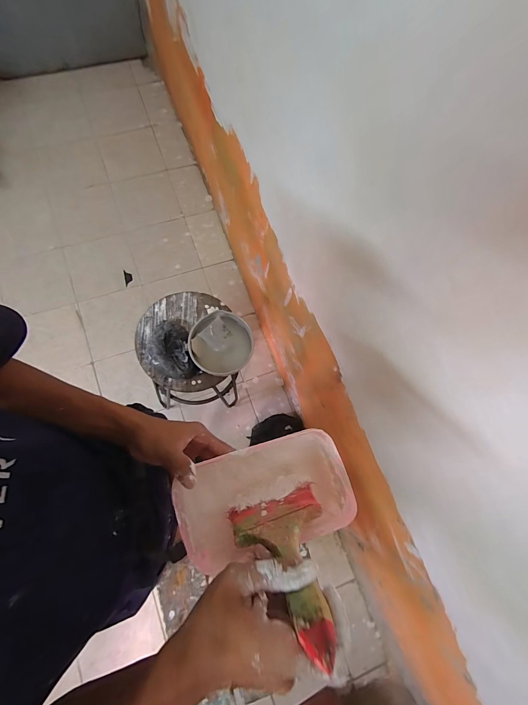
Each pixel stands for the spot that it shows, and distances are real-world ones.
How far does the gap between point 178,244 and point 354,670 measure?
80.32 inches

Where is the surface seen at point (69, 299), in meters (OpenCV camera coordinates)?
(-0.949, -0.254, 1.463)

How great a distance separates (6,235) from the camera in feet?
4.935

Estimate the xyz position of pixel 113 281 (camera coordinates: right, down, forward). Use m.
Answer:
(-0.762, -0.354, 1.532)

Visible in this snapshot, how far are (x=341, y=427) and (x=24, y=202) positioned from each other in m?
1.901

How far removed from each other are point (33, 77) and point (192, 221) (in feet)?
4.500

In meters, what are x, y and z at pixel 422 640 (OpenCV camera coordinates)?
(0.443, 0.815, 0.858)

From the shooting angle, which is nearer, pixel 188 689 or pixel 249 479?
pixel 188 689

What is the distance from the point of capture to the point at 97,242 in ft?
5.262

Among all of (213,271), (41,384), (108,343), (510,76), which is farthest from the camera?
(213,271)

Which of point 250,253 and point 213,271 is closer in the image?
point 250,253

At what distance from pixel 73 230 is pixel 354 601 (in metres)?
2.187

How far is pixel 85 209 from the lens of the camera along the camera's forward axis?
1.645m

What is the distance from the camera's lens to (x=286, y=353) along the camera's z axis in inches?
48.79

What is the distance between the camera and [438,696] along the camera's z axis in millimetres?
846

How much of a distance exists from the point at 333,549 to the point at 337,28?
194.9 cm

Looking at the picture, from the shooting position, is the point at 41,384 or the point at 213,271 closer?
the point at 41,384

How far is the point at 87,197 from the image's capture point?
165.4 centimetres

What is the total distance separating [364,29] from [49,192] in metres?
1.569

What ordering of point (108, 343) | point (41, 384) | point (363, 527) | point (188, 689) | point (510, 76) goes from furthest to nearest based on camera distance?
1. point (108, 343)
2. point (363, 527)
3. point (510, 76)
4. point (41, 384)
5. point (188, 689)

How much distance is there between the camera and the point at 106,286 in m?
1.519

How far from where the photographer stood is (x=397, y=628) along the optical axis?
3.331 feet

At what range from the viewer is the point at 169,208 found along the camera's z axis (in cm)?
167.8
